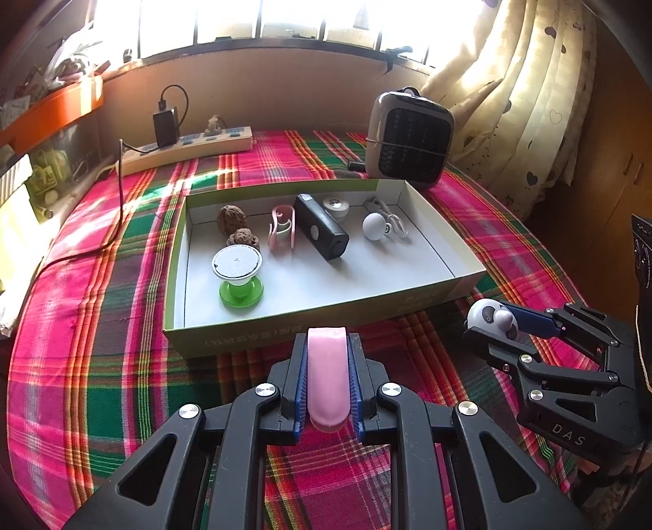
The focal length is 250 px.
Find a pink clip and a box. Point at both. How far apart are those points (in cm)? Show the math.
Pink clip: at (281, 227), depth ~ 21.8 cm
Box: at (390, 277), depth ~ 21.1 cm
Difference in the image plane ~ 10.4 cm
Depth difference = 21.8 - 21.1 = 0.7 cm
Distance = sqrt(difference in the image plane**2 + depth difference**2) = sqrt(10.4**2 + 0.7**2) = 10.4 cm
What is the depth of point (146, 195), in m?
0.260
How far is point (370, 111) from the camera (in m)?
0.509
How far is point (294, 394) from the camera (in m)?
0.075
